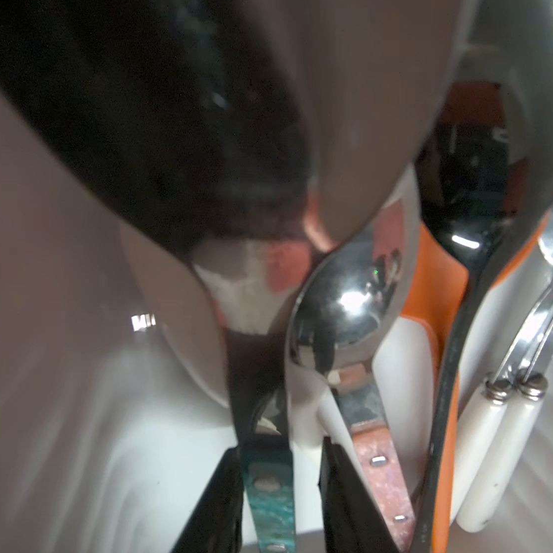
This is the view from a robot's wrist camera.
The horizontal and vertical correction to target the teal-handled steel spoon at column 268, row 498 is 4 mm to the left and 3 mm down.
